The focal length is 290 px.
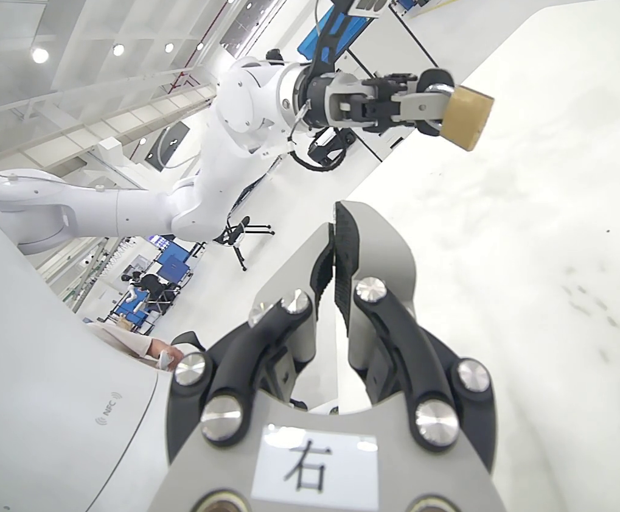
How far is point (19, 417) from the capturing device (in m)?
0.29

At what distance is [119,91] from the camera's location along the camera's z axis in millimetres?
4560

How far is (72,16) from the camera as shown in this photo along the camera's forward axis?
2.90 m

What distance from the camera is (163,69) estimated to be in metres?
5.08

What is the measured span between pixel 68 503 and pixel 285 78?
20.35 inches

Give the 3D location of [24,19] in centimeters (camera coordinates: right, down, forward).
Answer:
(-301.4, -243.0, 250.4)

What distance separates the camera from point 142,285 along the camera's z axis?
14.198 ft

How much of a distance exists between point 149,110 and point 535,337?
6.43m

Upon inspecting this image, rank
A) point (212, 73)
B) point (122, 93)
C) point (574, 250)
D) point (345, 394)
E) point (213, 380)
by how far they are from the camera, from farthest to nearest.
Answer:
point (212, 73), point (122, 93), point (345, 394), point (574, 250), point (213, 380)

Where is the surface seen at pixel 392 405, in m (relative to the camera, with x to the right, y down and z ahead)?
(0.018, 0.031, 0.065)

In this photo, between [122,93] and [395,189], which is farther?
[122,93]

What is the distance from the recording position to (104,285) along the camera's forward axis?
14.661ft

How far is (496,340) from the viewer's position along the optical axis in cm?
23.7

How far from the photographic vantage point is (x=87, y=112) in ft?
14.23

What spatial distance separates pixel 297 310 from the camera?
3.33 inches

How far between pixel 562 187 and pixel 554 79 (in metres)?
0.20

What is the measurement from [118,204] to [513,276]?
0.57 meters

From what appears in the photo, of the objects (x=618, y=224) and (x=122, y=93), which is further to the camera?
(x=122, y=93)

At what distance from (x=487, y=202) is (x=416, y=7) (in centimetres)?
655.8

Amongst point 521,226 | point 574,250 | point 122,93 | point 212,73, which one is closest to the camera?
point 574,250

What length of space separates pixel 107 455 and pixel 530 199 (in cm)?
53.2

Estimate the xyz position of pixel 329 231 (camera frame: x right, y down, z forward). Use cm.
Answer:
(0.8, -1.0, 11.5)

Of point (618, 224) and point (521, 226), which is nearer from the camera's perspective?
point (618, 224)
